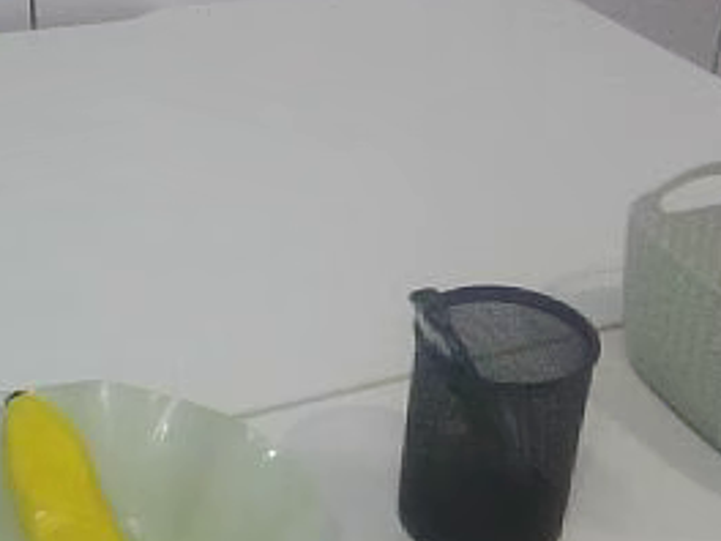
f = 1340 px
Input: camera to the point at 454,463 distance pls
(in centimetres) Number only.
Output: 58.1
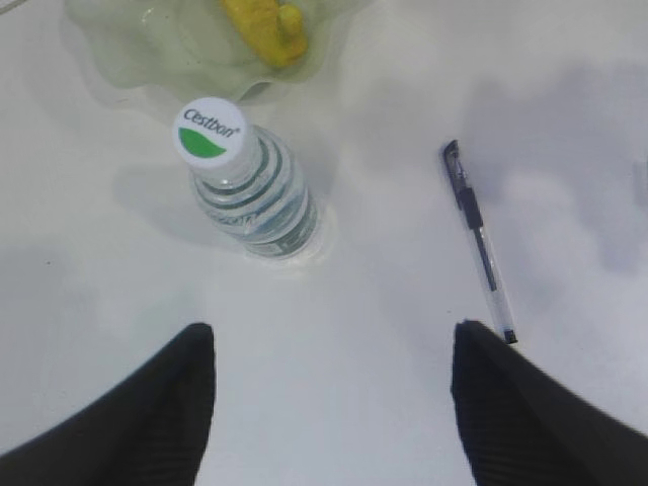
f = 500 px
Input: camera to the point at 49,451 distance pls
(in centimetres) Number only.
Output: 6.9
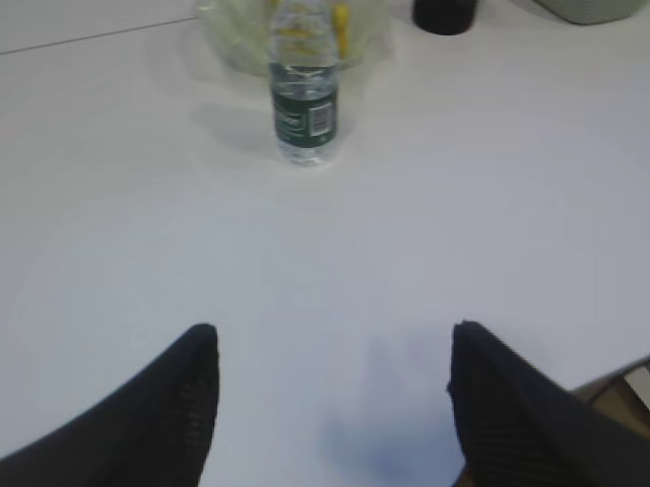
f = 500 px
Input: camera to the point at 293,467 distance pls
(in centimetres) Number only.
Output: 31.1
